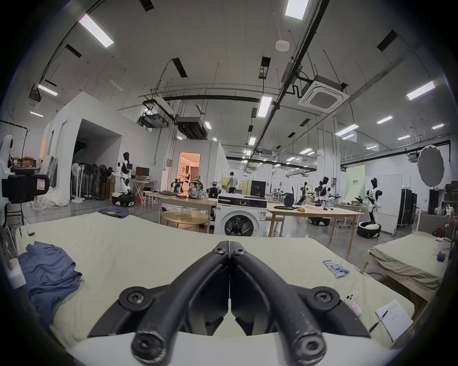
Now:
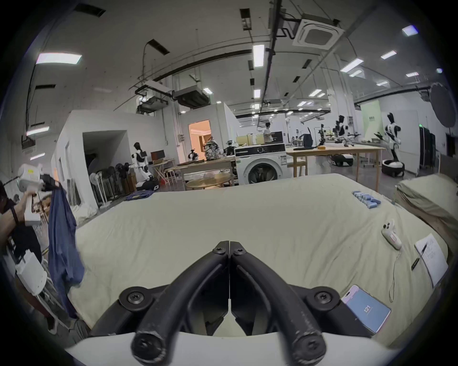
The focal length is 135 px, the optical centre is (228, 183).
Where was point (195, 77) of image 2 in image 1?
[201, 108]
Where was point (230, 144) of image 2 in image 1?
[214, 185]
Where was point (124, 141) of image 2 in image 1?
[116, 145]
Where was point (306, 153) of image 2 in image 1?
[286, 213]
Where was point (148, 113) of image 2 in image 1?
[147, 127]
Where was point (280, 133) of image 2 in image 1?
[264, 183]
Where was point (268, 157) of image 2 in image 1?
[248, 211]
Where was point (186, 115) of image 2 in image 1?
[181, 142]
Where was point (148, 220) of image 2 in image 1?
[120, 246]
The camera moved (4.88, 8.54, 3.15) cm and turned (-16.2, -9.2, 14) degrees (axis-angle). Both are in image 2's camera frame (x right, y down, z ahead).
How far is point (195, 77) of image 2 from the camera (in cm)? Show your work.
Same point in image 1: (201, 108)
Lens distortion: too large to triangulate
Depth by eye ≈ 591.5 cm
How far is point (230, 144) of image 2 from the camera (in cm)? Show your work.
Same point in image 1: (214, 185)
Lens distortion: small
Without the rotation = (214, 185) rotated by (16.2, 9.2, -14) degrees = (232, 147)
Disparity in y = 147 - 144 = 3 px, too small to triangulate
Depth by eye ≈ 297.3 cm
